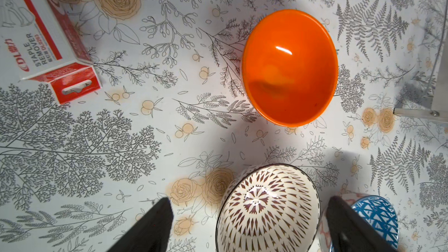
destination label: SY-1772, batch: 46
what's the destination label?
SY-1772
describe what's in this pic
An orange bowl, a white bowl with dark markings, a blue-and-white patterned item and a red-and-white box sit on a botanical-print surface, with dark gripper parts at the bottom edge.
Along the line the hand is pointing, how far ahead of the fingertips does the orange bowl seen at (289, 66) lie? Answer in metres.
0.165
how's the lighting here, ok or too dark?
OK, reasonably bright
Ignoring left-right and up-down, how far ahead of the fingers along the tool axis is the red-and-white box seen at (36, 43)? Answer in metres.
0.087
